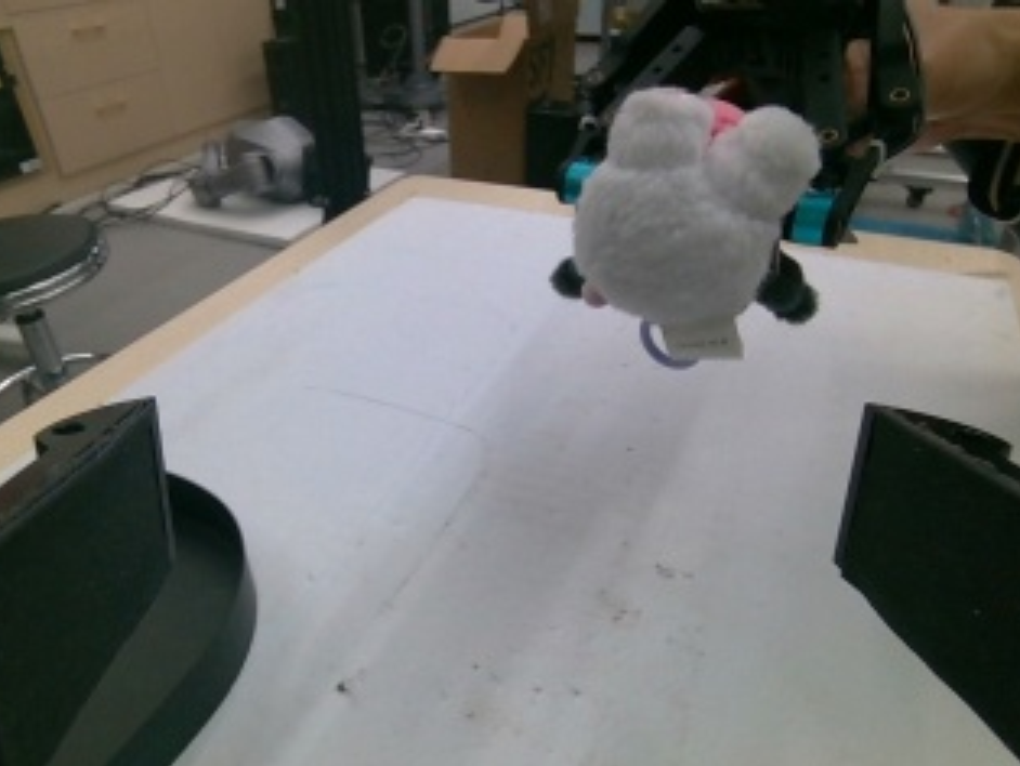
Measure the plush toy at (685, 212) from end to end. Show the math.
Actual span: about 5.2 cm
Opposite edges: (642, 315), (729, 109)
Span in the image = sqrt((729 - 642)^2 + (315 - 109)^2) = 224 px
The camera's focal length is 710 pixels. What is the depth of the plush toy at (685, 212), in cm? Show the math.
Depth = focal length * actual span / span in the image = 710 * 5.2 / 224 = 16.5 cm
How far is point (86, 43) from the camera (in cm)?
259.9
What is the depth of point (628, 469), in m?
0.36
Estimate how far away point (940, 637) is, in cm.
7.7
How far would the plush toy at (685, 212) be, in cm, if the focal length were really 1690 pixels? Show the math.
Depth = focal length * actual span / span in the image = 1690 * 5.2 / 224 = 39.2 cm
